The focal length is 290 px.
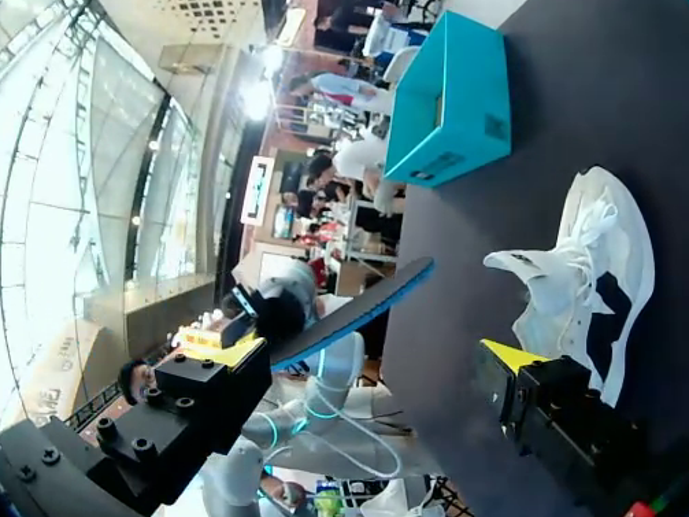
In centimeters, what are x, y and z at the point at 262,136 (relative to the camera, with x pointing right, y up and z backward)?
(-200.0, 283.5, -620.6)

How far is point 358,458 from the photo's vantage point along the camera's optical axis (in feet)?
2.845

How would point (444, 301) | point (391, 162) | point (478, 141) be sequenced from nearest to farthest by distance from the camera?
1. point (478, 141)
2. point (444, 301)
3. point (391, 162)

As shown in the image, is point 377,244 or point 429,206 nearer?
point 429,206

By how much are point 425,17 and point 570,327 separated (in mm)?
4575

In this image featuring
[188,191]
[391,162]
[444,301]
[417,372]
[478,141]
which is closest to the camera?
[478,141]

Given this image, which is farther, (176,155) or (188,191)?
(188,191)

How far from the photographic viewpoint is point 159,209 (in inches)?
201.66

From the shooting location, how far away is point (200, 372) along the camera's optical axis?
7.2 centimetres

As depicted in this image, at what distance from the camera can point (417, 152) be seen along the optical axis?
514 mm

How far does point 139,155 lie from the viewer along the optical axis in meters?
4.215

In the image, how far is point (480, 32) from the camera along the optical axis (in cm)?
39.5

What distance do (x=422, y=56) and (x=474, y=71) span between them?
9.07 inches

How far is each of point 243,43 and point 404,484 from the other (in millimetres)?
7391

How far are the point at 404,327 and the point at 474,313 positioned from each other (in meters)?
0.370

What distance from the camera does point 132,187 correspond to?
420.7cm

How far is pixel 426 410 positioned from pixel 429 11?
469.4cm

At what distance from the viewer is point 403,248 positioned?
95.1 centimetres

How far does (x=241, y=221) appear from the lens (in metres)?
6.670

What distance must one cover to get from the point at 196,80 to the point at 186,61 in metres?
0.526

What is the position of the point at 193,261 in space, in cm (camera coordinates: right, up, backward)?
(-377.7, -11.8, -652.5)

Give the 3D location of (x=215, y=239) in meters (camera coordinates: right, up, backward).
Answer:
(-3.276, 0.441, -6.800)

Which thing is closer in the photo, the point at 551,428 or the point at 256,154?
the point at 551,428
